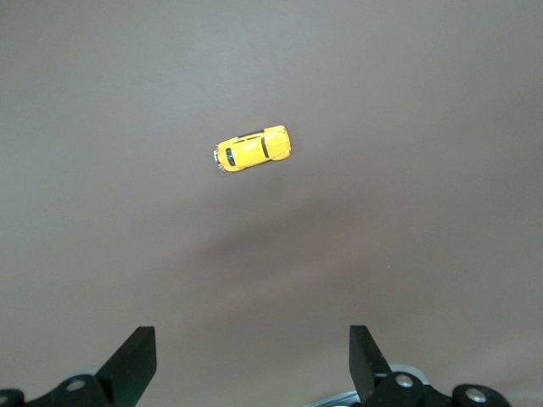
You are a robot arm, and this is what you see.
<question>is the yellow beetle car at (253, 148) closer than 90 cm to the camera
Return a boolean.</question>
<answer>True</answer>
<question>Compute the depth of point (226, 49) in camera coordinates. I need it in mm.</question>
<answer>448 mm.</answer>
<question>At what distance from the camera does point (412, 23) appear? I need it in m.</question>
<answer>0.453 m.</answer>
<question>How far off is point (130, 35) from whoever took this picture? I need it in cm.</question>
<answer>43.5 cm.</answer>
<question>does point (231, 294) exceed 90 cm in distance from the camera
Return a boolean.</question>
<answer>False</answer>
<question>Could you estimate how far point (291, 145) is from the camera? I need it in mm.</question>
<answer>488 mm.</answer>
